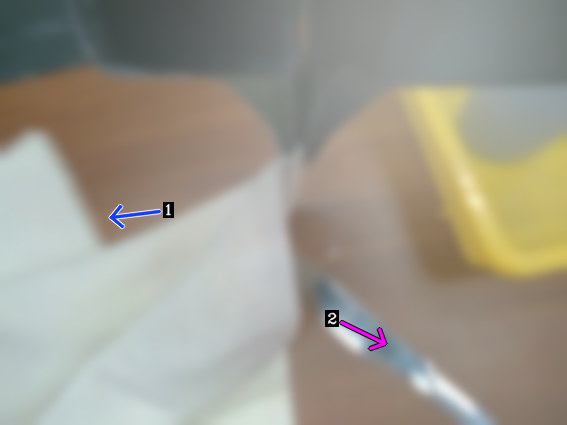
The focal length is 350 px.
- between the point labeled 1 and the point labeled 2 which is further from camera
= point labeled 1
